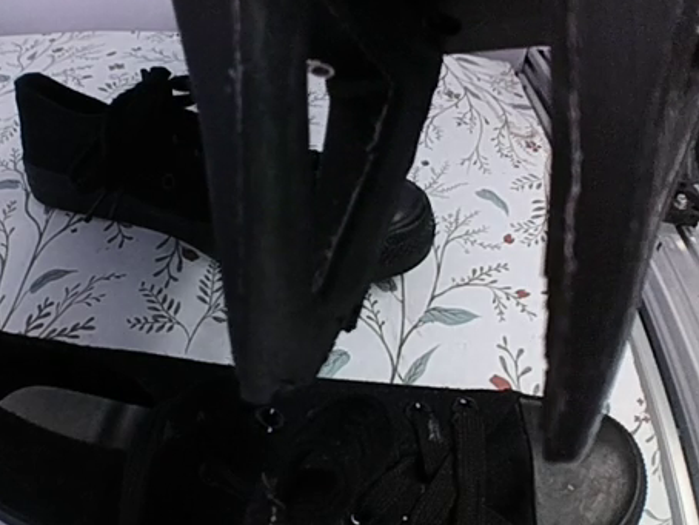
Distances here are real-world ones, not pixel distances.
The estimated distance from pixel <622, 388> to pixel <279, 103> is 23.3 centimeters.
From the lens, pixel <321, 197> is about 8.8 centimeters away.
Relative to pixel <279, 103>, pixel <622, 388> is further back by 16.6 centimeters.
